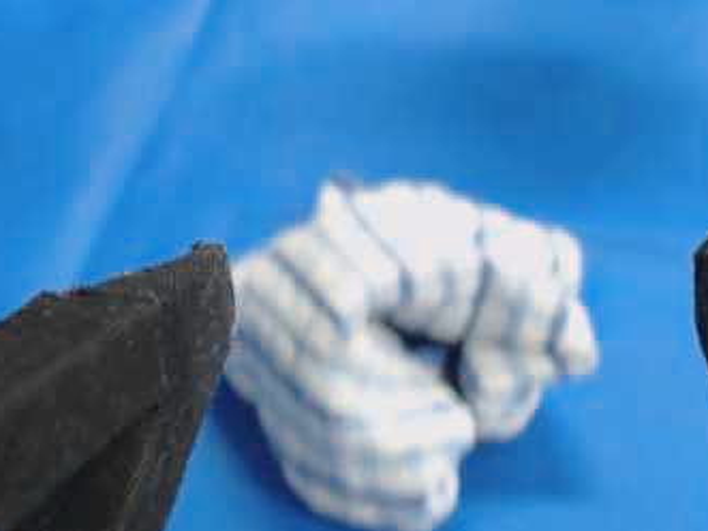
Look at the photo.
distance camera the spot at (x=67, y=302)
13.8 centimeters.
Which sits in front relative to the camera, the spot at (x=266, y=332) or the spot at (x=687, y=63)?
The spot at (x=266, y=332).
Looking at this photo, what's the depth of the spot at (x=409, y=210)?
43.2 centimeters.
